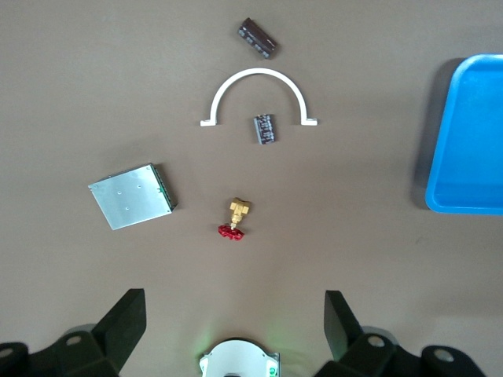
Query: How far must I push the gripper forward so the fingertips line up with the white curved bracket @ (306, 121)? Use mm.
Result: 361 millimetres.
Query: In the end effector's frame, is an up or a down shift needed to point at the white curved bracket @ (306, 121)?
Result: Up.
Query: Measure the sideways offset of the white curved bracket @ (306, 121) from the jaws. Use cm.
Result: Right 9.8 centimetres.
